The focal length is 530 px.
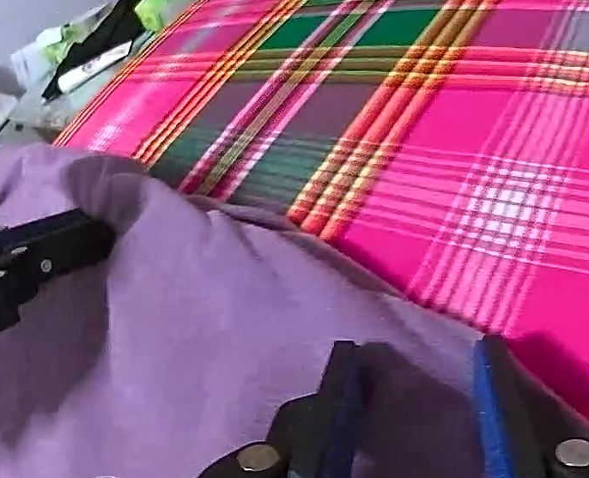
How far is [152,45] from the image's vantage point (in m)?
0.431

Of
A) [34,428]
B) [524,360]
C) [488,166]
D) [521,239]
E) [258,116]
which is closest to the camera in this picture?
[524,360]

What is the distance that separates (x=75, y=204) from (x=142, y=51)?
237 millimetres

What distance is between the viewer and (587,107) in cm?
16.2

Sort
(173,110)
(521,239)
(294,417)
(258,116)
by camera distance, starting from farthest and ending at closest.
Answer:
1. (173,110)
2. (258,116)
3. (521,239)
4. (294,417)

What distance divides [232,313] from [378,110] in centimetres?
11.0

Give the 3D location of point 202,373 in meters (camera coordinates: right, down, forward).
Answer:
(-0.028, 0.039, 0.153)

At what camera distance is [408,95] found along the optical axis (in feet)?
0.703

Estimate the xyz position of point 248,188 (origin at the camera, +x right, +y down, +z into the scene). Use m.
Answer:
(-0.020, -0.021, 0.226)

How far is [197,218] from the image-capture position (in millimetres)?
184

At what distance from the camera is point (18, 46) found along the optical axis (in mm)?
1487

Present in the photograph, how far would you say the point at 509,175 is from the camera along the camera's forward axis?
16.2 centimetres

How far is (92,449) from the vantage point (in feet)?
0.545

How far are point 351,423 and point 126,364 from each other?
0.104 metres

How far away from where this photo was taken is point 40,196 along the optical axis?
0.281 meters

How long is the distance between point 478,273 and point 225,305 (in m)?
0.076

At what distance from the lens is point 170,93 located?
0.337 m

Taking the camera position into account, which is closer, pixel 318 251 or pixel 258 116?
pixel 318 251

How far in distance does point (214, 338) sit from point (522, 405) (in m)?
0.095

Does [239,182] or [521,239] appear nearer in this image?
[521,239]

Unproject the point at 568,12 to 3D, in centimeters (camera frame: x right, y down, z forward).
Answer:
(11.8, -10.3, 19.9)

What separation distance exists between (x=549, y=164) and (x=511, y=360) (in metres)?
0.084

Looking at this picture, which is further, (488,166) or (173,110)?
(173,110)
